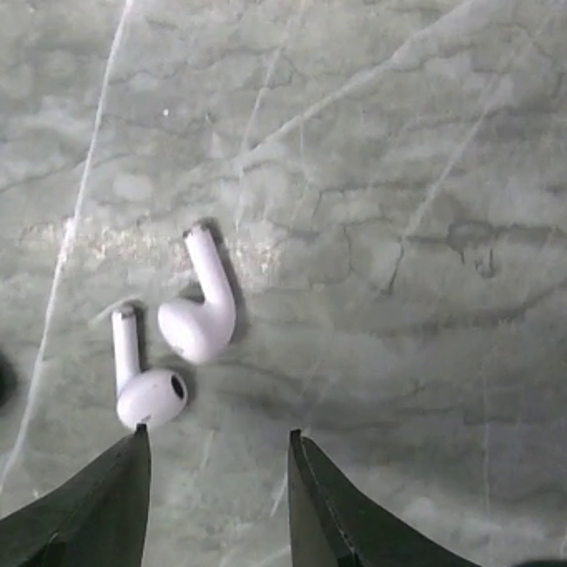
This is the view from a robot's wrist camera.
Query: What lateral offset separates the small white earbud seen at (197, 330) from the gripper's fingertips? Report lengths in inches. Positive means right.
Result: -0.2
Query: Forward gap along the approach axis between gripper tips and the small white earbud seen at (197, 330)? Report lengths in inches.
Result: 1.0
